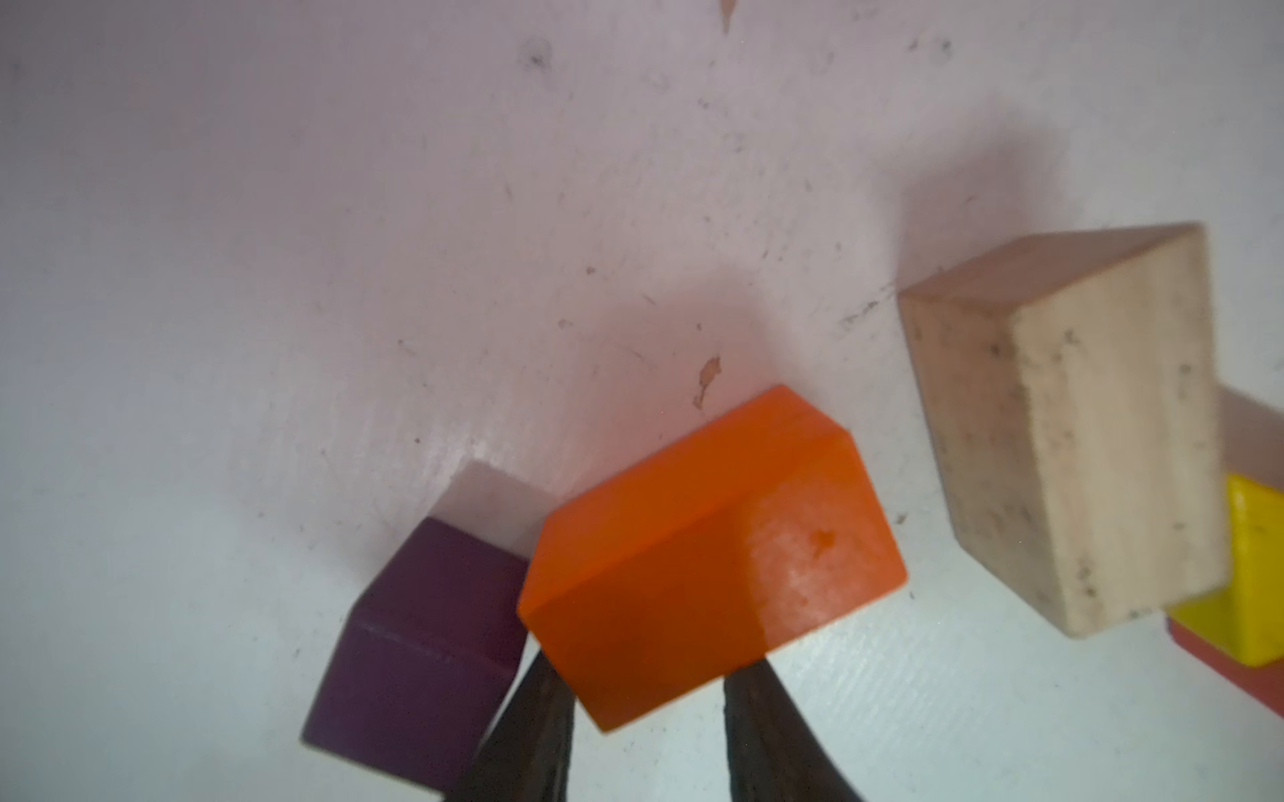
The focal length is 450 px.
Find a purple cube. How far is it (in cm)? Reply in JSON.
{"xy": [423, 652], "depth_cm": 7.5}
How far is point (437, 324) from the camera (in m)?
0.089
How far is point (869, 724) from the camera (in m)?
0.119
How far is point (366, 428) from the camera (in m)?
0.094
